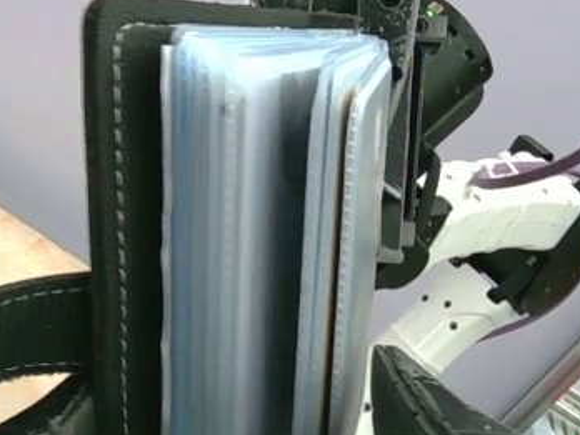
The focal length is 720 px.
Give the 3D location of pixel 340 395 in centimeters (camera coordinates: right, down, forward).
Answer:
(0.8, 3.0, 11.9)

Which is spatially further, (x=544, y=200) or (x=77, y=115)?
(x=77, y=115)

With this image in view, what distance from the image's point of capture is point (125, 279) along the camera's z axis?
0.103 m

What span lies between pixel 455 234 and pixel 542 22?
1.467ft

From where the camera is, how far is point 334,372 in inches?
4.61

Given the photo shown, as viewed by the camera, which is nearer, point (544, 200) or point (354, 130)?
point (354, 130)

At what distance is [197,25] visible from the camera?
0.345ft

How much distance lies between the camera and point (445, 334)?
1.998 feet

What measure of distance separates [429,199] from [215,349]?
12.89 inches

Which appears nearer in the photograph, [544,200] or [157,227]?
[157,227]

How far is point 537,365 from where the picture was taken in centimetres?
92.1

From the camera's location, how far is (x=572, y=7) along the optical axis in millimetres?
795

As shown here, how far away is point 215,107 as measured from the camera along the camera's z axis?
0.096 meters

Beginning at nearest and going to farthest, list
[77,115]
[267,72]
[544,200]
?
1. [267,72]
2. [544,200]
3. [77,115]

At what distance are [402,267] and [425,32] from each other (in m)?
0.156

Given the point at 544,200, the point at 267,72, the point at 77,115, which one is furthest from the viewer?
the point at 77,115

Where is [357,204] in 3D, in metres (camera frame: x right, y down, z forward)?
(0.010, -0.002, 0.112)

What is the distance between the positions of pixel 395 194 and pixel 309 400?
156 millimetres

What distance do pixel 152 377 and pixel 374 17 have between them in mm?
187

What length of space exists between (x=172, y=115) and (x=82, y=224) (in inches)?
36.23

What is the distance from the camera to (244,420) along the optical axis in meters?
0.109

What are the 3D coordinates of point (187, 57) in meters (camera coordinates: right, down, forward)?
(-0.014, -0.021, 0.096)

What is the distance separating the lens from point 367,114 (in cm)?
10.9
